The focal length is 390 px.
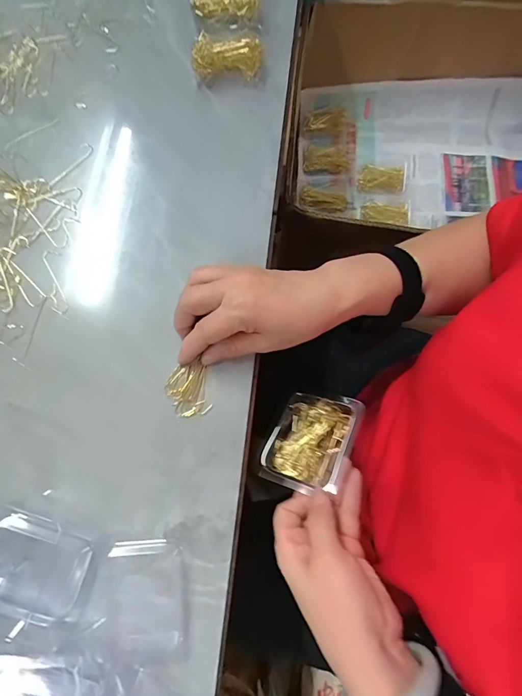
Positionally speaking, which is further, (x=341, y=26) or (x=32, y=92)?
(x=341, y=26)

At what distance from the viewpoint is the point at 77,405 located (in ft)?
1.102

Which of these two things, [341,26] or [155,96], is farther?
[341,26]

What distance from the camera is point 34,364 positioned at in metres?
0.340

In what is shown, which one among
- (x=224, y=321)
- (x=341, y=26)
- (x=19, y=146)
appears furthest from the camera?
(x=341, y=26)

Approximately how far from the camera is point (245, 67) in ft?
1.310

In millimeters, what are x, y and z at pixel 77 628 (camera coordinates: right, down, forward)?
(-138, 211, 293)

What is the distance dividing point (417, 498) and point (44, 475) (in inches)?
11.40

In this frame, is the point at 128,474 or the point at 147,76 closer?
the point at 128,474

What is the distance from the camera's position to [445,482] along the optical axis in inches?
9.79

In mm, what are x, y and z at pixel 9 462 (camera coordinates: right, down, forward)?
(-207, 95, 321)

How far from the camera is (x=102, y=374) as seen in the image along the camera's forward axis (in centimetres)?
34.2

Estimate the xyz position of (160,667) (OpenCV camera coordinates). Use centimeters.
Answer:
(-7.5, 23.7, 28.9)

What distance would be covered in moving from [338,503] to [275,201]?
0.283 meters

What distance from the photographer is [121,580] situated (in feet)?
0.995

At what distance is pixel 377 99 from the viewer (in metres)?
0.656

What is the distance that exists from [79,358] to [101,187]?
0.167 meters

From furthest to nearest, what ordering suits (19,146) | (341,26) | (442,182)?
(442,182)
(341,26)
(19,146)

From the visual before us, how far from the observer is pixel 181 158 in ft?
1.293

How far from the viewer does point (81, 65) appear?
417 mm

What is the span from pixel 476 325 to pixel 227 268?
18.6cm

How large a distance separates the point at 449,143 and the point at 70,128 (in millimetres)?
587

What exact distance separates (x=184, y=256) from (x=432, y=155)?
0.515 m
